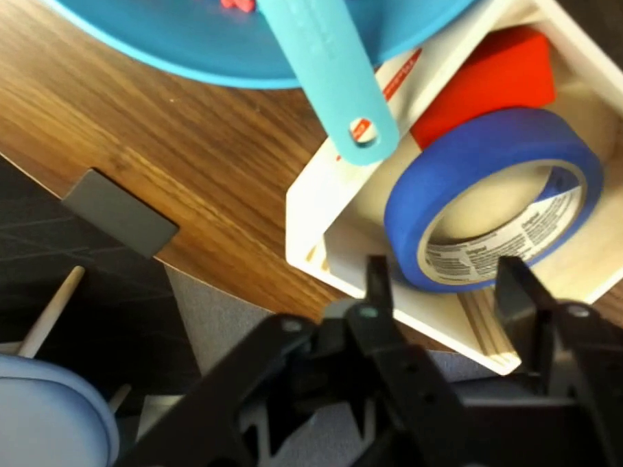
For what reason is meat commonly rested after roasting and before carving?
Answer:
Resting allows the meat to retain more of its juices when it is carved.
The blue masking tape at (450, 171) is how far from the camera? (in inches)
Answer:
7.2 in or so.
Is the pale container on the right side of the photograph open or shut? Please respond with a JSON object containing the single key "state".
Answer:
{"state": "open"}
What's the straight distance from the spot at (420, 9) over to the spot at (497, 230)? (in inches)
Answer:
Close to 4.6 in.
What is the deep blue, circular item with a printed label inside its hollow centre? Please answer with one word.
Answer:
Tape
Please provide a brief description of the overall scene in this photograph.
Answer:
A brown wood-grain surface holds a pale box containing a roll of blue tape and a red object, next to a blue dish with a light turquoise handle lying across its edge. Dark gripper parts appear at the bottom of the view, and a dark floor area and a pale blue rounded object are visible at the lower left.
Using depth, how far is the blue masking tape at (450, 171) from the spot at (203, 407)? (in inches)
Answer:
That's roughly 5.0 in.
